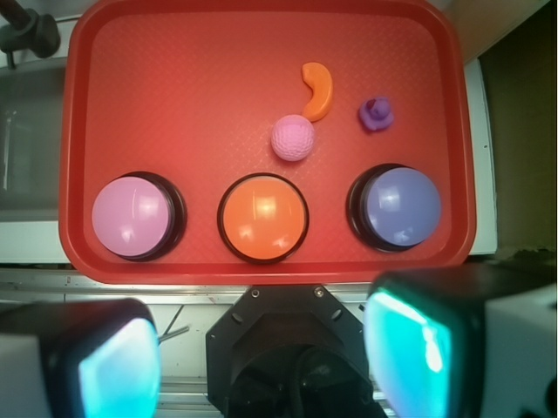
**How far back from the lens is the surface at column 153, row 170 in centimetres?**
Around 28.7 centimetres.

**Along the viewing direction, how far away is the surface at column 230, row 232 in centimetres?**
Around 24.9 centimetres.

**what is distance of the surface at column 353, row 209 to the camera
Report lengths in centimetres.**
Around 27.4 centimetres.

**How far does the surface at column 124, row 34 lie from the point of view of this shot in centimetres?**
Around 29.3 centimetres.

